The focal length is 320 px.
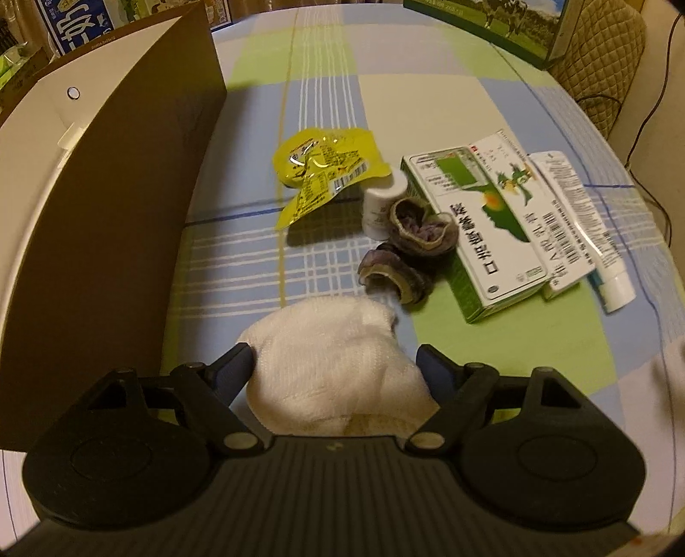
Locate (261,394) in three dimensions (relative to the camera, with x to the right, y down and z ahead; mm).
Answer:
(-30, 50, 121)

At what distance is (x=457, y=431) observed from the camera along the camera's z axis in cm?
6.0

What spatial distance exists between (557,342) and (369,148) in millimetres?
183

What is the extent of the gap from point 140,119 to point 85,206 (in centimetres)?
7.0

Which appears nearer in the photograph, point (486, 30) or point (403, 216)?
point (403, 216)

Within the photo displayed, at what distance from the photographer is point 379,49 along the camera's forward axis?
329mm

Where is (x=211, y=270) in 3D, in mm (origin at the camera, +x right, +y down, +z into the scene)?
(-83, -1, 204)

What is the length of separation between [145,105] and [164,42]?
0.055 m

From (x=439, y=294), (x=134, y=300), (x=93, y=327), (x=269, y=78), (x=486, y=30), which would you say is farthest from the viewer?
(x=486, y=30)

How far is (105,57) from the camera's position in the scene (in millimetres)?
213

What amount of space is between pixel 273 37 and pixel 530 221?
0.407 metres

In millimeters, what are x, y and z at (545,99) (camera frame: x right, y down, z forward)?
(260, -214, 290)

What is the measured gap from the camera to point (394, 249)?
6.69 inches

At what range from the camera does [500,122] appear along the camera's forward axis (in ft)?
0.867

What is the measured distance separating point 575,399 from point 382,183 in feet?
0.471

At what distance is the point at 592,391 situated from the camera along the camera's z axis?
0.151 meters

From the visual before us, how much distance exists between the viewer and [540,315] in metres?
0.179

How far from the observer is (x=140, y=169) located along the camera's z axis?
0.153 meters

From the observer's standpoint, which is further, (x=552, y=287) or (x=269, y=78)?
(x=269, y=78)

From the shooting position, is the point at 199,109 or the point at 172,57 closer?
the point at 172,57

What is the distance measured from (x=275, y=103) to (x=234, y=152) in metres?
0.075

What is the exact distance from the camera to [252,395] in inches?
4.87

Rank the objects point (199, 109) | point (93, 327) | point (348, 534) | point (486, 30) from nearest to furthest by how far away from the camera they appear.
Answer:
1. point (348, 534)
2. point (93, 327)
3. point (199, 109)
4. point (486, 30)
